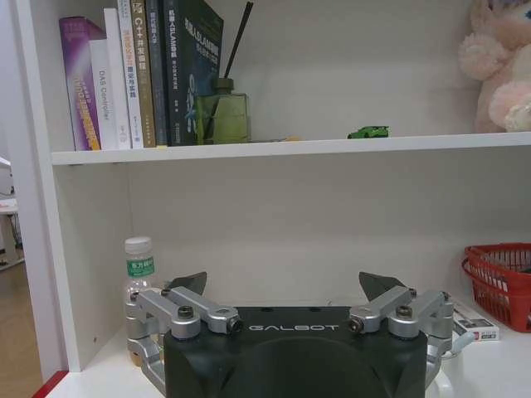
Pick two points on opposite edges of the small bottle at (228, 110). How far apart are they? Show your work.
Actual span ≈ 9.0 cm
Edge pixels: (196, 112), (247, 109)
Span in pixels = √((247 − 196)² + (112 − 109)²) = 51 px
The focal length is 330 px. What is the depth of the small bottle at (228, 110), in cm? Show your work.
Depth = focal length × actual span ÷ span in pixels = 330 × 9.0 ÷ 51 = 58.2 cm
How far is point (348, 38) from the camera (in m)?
0.66
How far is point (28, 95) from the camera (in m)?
0.69
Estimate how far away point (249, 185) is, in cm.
70.8
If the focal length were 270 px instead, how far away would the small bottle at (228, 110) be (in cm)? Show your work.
Depth = focal length × actual span ÷ span in pixels = 270 × 9.0 ÷ 51 = 47.6 cm
